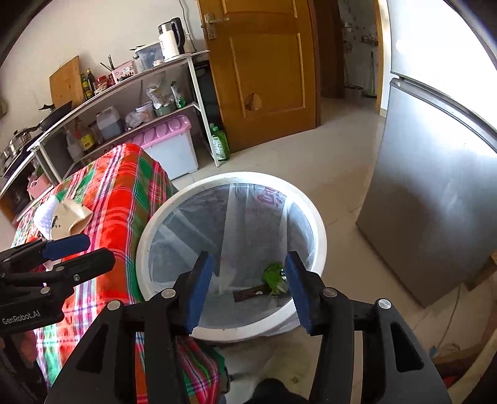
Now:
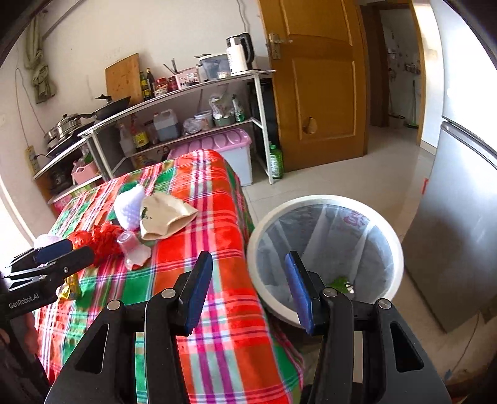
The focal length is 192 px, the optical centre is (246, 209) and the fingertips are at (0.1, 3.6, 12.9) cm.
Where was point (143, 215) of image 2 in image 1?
[53, 224]
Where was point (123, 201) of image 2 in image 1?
[40, 213]
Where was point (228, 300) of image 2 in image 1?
[99, 303]
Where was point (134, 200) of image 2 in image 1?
[48, 210]
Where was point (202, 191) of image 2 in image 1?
[105, 190]
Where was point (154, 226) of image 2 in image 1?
[61, 233]
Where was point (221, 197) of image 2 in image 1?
[119, 193]
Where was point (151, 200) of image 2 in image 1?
[61, 208]
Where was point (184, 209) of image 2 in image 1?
[81, 212]
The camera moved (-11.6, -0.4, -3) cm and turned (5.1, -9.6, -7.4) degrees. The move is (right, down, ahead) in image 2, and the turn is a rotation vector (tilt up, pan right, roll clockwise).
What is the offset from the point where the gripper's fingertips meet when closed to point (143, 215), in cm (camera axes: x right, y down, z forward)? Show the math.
In image 1: (53, 224)
Lens distortion: too large to triangulate
Depth ≈ 25.8 cm
Right of the camera ≈ -15.5 cm
Down from the camera ≈ 0.9 cm
From the fingertips = (right, down, depth) − fingertips = (-15.5, 0.9, 25.8) − (0.1, 3.6, 12.9) = (-15.6, -2.7, 12.9) cm
Between the fingers? no
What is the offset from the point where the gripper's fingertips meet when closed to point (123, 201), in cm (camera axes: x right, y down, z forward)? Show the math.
In image 1: (40, 213)
Lens distortion: too large to triangulate
Depth ≈ 26.1 cm
Right of the camera ≈ -19.7 cm
Down from the camera ≈ -1.3 cm
From the fingertips = (right, down, depth) − fingertips = (-19.7, -1.3, 26.1) − (0.1, 3.6, 12.9) = (-19.8, -4.9, 13.2) cm
Between the fingers? no
